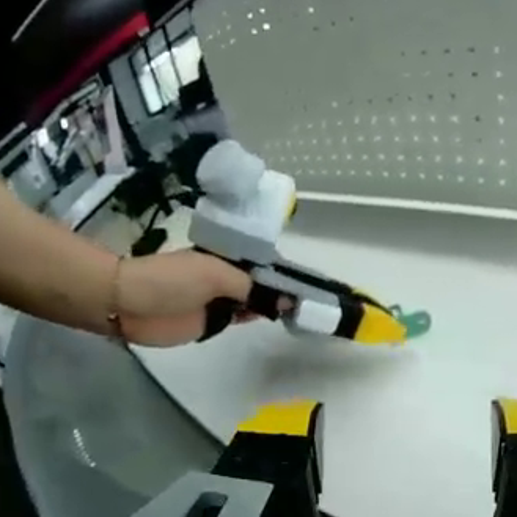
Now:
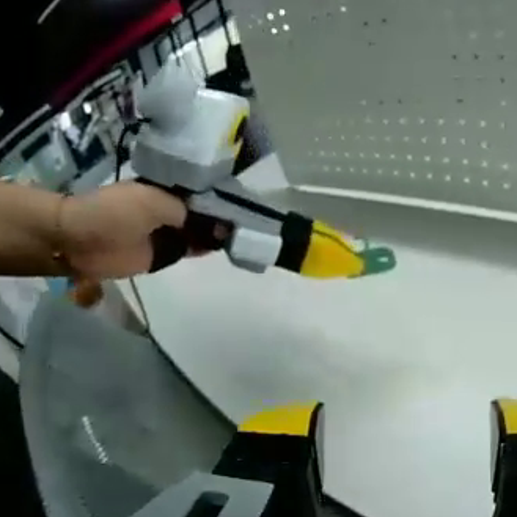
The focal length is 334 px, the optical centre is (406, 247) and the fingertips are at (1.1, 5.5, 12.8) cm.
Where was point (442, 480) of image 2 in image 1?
[435, 482]
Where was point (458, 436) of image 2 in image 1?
[452, 437]
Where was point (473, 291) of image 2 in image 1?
[451, 288]
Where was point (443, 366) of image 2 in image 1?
[435, 367]
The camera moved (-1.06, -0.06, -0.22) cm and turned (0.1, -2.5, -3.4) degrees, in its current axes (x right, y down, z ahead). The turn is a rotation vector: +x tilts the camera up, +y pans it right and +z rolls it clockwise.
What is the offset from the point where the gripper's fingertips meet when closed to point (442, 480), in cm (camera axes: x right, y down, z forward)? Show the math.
In image 1: (435, 482)
Lens distortion: too large to triangulate
Depth ~ 19.5 cm
Right of the camera ~ 2.5 cm
Down from the camera ~ 16.6 cm
From the fingertips = (right, down, depth) - fingertips = (2.5, 16.6, 19.5) - (1.1, 5.5, 12.8) = (1.4, 11.1, 6.7) cm
Is that point where the fingertips would close? no
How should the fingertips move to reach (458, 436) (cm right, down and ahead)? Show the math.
In image 1: (452, 437)
Lens distortion: too large to triangulate
Depth ~ 22.1 cm
Right of the camera ~ 3.9 cm
Down from the camera ~ 14.3 cm
From the fingertips = (right, down, depth) - fingertips = (3.9, 14.3, 22.1) - (1.1, 5.5, 12.8) = (2.8, 8.8, 9.3) cm
Is that point where the fingertips would close? no
